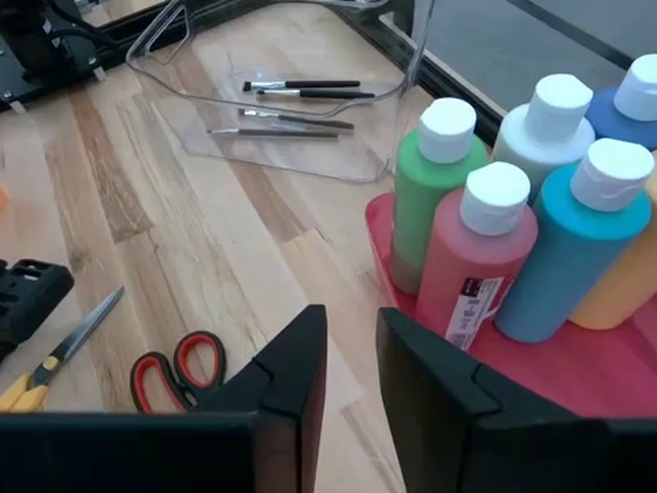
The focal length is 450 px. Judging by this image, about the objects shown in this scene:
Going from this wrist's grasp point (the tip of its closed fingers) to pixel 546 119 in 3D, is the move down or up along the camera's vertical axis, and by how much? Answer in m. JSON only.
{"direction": "up", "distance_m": 0.085}

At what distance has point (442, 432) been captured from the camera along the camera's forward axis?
0.07 meters

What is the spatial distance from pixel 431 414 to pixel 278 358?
26mm

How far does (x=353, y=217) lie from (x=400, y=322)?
0.31 m

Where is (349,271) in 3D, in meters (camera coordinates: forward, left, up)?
(0.374, -0.017, -0.021)

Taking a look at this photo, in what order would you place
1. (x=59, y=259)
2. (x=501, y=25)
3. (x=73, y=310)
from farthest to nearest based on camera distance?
(x=501, y=25) → (x=59, y=259) → (x=73, y=310)

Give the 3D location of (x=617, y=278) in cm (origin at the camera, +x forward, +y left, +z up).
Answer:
(26.8, -17.1, -1.9)

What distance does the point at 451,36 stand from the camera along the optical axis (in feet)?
6.41

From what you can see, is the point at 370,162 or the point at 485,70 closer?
the point at 370,162

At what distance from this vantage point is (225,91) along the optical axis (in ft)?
1.72

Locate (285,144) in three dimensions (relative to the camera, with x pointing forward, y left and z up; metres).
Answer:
(0.463, 0.045, 0.106)

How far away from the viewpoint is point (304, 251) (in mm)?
389

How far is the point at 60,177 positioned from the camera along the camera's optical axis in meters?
0.47

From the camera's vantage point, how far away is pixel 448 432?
0.07 meters

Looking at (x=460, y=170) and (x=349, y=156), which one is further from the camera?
(x=349, y=156)

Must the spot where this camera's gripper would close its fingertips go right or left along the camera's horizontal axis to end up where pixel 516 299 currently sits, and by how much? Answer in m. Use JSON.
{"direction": "right", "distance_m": 0.111}

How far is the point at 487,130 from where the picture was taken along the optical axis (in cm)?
43.3

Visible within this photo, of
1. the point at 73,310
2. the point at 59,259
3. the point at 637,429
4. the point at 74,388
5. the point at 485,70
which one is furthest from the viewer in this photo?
the point at 485,70

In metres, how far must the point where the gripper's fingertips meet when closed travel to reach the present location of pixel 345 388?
0.23

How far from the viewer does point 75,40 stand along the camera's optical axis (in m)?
0.57

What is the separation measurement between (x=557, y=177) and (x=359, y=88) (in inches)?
12.37

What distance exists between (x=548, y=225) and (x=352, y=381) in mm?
172

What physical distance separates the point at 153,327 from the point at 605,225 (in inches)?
12.60

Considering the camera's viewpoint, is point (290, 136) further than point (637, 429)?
Yes

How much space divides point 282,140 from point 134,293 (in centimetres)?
21.2

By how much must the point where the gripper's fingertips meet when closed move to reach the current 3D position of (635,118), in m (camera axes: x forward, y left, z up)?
(0.132, -0.157, 0.087)

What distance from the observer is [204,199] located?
17.00 inches
